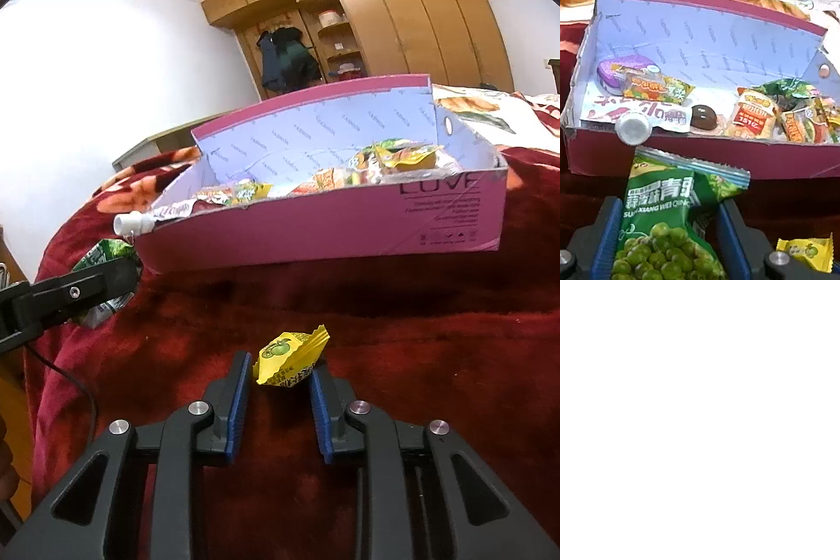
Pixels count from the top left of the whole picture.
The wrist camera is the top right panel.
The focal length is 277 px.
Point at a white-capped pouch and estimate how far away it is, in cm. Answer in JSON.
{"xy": [633, 132], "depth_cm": 13.4}
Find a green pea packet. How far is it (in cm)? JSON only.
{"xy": [665, 231], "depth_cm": 9.8}
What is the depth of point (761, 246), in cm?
8.4
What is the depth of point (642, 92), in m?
0.218
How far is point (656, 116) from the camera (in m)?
0.168
